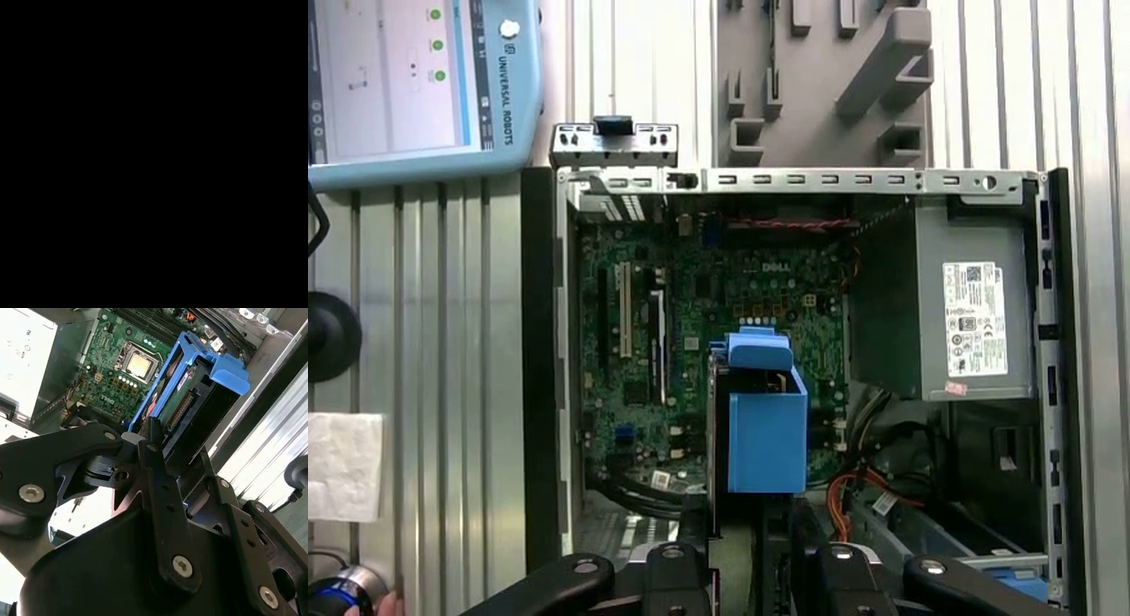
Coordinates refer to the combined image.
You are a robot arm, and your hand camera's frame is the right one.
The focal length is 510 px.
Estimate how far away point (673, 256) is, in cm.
47.1
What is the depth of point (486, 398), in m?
0.471
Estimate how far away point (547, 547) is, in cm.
30.4
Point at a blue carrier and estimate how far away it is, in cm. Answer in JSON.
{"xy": [768, 430], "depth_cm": 12.7}
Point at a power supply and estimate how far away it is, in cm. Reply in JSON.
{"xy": [949, 321], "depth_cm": 34.3}
